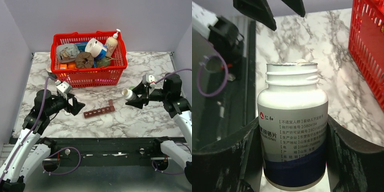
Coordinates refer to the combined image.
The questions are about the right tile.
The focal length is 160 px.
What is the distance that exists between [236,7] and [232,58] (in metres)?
0.29

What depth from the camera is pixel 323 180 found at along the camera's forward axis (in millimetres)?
361

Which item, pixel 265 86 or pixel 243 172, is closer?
pixel 243 172

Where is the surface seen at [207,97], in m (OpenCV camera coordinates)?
(-0.257, 0.005, 0.521)

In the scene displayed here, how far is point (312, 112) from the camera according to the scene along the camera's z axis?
9.4cm

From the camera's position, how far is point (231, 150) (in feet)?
0.24

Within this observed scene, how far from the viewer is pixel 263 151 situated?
112 millimetres

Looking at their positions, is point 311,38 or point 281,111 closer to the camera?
point 281,111

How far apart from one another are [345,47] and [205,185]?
2.051 ft

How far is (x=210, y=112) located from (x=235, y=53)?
0.22 meters

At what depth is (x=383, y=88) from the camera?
394mm

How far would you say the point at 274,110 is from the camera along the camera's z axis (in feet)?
0.31

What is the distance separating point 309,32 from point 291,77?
0.62m

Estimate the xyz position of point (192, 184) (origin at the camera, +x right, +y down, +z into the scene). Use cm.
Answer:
(-3.1, 2.9, 5.4)

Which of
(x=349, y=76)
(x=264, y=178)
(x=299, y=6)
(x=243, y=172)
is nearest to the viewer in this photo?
(x=243, y=172)

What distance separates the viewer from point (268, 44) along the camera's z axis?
638 mm

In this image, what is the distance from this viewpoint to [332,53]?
1.900ft
